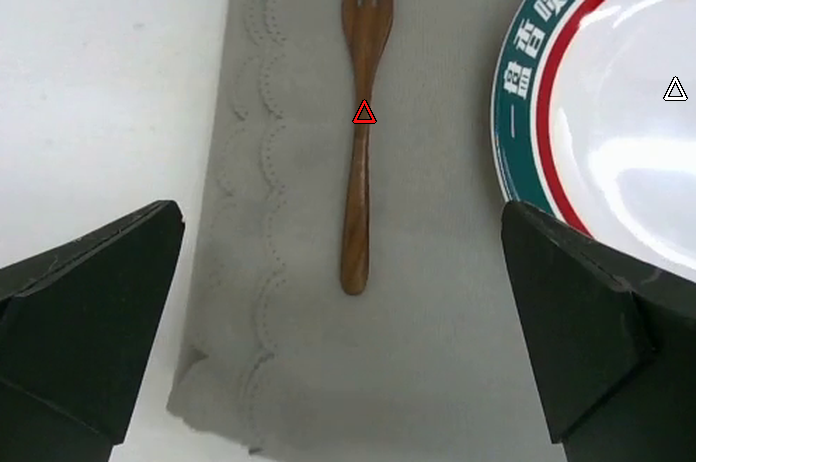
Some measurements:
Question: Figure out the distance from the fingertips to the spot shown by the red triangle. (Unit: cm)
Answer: ~10.3cm

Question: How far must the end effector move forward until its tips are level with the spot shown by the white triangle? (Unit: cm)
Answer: ~8.5cm

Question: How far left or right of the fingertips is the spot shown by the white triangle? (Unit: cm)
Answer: right by 13.6cm

